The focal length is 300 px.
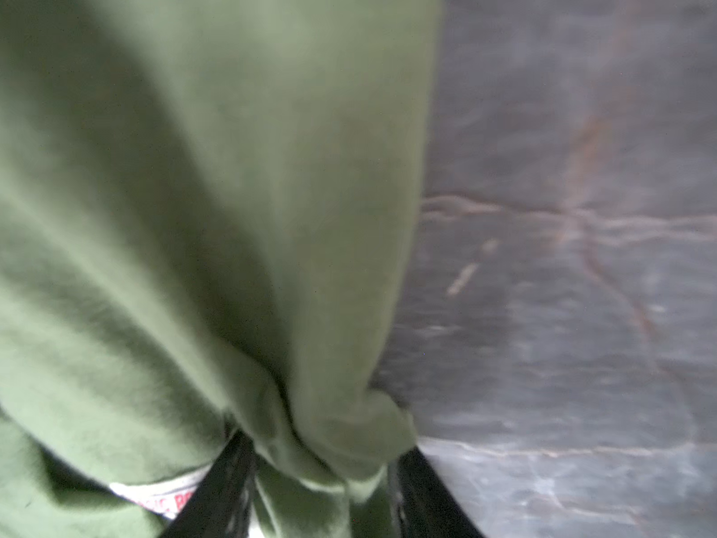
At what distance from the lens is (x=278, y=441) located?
0.079 m

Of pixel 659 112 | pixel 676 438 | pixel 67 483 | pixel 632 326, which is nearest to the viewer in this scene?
pixel 659 112

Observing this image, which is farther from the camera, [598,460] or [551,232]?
[598,460]

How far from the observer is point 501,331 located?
0.233 ft

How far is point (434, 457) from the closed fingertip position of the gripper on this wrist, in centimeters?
3.9

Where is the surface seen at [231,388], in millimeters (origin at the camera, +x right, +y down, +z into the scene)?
(-32, 28, 72)

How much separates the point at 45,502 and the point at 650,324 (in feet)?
0.680

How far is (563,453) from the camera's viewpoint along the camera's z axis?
97 mm

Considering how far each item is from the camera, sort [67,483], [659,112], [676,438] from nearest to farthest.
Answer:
1. [659,112]
2. [676,438]
3. [67,483]

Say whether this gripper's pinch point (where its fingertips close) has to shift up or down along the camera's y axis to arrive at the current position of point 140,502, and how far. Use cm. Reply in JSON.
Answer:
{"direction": "down", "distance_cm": 3.2}

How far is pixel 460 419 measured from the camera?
3.56 inches

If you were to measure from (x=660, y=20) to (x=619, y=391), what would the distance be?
72 millimetres

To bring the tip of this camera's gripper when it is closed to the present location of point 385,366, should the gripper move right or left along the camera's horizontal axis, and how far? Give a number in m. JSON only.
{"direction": "right", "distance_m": 0.019}

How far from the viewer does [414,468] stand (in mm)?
76

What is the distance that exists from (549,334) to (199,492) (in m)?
0.084

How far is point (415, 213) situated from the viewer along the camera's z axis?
56mm

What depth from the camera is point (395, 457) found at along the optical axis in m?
0.082

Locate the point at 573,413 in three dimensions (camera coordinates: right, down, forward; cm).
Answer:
(5.5, 3.5, 8.6)

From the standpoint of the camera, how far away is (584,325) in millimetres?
69

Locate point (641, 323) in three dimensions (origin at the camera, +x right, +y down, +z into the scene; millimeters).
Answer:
(56, 10, 68)

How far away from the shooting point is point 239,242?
61 mm

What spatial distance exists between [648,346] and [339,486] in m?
0.081

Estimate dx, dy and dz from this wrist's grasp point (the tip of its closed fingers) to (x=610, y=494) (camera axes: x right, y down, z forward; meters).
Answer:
(0.093, 0.018, 0.014)

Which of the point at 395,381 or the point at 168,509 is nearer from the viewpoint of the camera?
the point at 395,381

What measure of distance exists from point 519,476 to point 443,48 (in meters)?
0.119

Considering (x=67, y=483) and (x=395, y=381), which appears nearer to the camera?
(x=395, y=381)

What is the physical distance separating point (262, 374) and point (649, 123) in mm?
84
